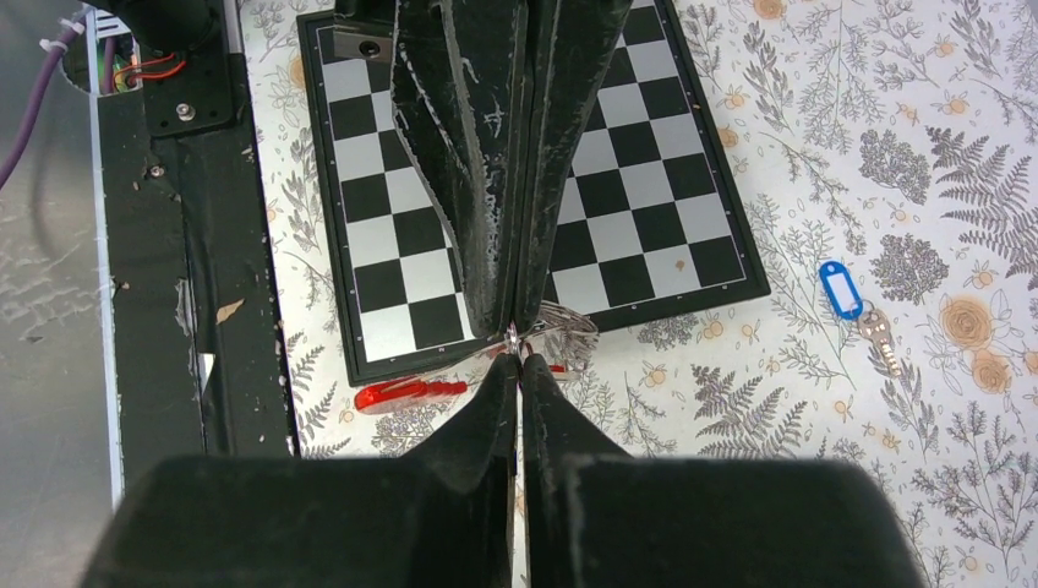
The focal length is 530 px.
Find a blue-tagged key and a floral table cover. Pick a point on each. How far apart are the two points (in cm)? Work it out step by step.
Blue-tagged key: at (834, 275), depth ~ 41.9 cm
Floral table cover: at (870, 92), depth ~ 45.9 cm
Gap in the image plane ~ 17.2 cm
Depth gap = 45.9 - 41.9 = 4.0 cm
Straight-line distance = sqrt(gap in the image plane**2 + depth gap**2) = sqrt(17.2**2 + 4.0**2) = 17.7 cm
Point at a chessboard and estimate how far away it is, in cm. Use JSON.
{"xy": [654, 254], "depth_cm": 40.0}
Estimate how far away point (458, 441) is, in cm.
8.5
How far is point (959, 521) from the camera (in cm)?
38.0
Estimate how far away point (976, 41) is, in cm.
47.3
